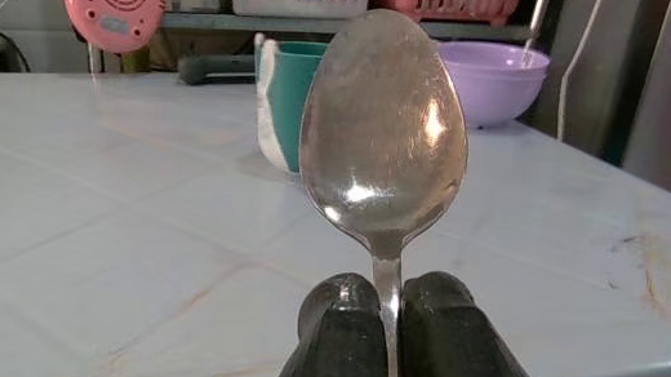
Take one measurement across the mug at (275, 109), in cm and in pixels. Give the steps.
Physical size ≈ 9.4 cm
Opposite edges: (265, 155), (290, 42)
Size in the image = √((290 - 265)² + (155 - 42)²) = 116 px
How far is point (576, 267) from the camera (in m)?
0.31
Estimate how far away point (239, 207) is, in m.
0.36
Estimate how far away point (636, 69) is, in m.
0.81
